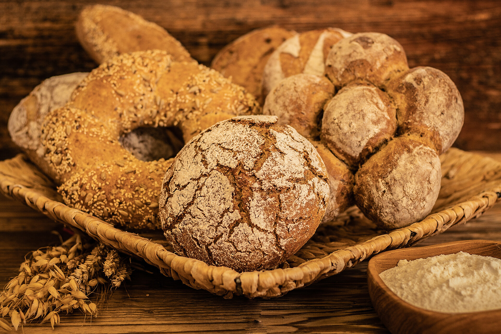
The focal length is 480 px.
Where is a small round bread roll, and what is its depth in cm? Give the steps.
Location: (244, 195)
Edge pixels: (163, 228), (322, 163)
Size in the image = sqrt((322 - 163)^2 + (228 - 163)^2) = 172 px
True size ≈ 15.7 cm
Depth = focal length * true size / size in the image = 480 * 15.7 / 172 = 43.8 cm
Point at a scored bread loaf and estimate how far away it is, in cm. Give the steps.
Location: (300, 56)
Edge pixels: (262, 80), (343, 30)
Size in the image = sqrt((343 - 262)^2 + (80 - 30)^2) = 95 px
True size ≈ 11.8 cm
Depth = focal length * true size / size in the image = 480 * 11.8 / 95 = 59.6 cm
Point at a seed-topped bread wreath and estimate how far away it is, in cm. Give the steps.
Location: (125, 113)
Edge pixels: (58, 189), (209, 68)
Size in the image = sqrt((209 - 58)^2 + (189 - 68)^2) = 193 px
True size ≈ 22.4 cm
Depth = focal length * true size / size in the image = 480 * 22.4 / 193 = 55.7 cm
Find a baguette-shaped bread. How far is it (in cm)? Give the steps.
Location: (122, 34)
Edge pixels: (76, 24), (187, 51)
Size in the image = sqrt((187 - 76)^2 + (51 - 24)^2) = 114 px
True size ≈ 16.2 cm
Depth = focal length * true size / size in the image = 480 * 16.2 / 114 = 68.2 cm
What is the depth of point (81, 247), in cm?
51.4
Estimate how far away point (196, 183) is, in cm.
44.7
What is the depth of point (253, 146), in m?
0.45
